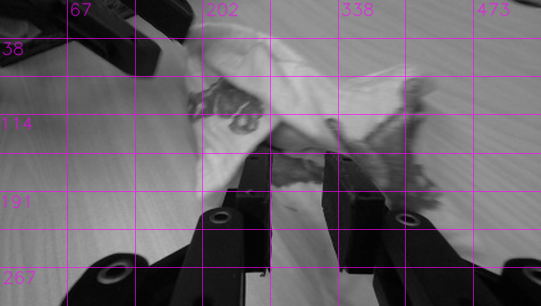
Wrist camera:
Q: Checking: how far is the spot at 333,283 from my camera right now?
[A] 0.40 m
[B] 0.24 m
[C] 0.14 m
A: [C]
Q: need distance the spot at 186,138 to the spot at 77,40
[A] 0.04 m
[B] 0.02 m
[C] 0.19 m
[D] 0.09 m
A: [D]
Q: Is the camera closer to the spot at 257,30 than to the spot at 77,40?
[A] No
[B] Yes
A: [A]
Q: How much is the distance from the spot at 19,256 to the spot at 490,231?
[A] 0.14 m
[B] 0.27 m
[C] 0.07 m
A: [B]
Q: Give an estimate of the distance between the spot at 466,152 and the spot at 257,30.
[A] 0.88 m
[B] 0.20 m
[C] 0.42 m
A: [B]
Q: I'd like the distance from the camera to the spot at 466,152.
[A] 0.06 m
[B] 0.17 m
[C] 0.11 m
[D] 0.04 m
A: [B]
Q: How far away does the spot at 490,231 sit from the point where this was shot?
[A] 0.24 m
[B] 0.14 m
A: [B]
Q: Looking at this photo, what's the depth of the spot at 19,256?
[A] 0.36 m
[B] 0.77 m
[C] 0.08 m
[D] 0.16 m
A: [D]
